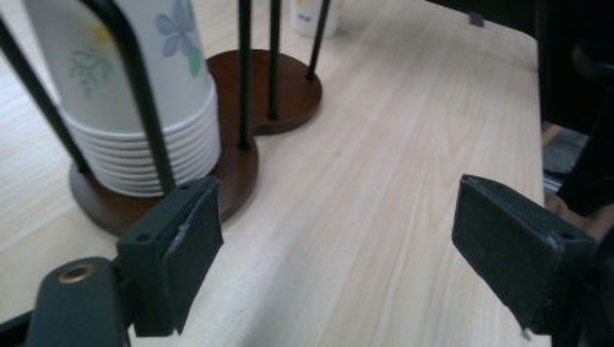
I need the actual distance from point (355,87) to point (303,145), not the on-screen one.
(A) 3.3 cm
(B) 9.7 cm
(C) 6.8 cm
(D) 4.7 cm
(B) 9.7 cm
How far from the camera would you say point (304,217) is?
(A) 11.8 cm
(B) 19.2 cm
(B) 19.2 cm
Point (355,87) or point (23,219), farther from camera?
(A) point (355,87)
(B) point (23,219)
(A) point (355,87)
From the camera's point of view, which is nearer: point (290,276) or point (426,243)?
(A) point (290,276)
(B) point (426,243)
(A) point (290,276)
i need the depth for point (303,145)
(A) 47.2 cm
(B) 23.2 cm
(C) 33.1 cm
(B) 23.2 cm
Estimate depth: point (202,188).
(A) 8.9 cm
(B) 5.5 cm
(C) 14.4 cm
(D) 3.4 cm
(A) 8.9 cm
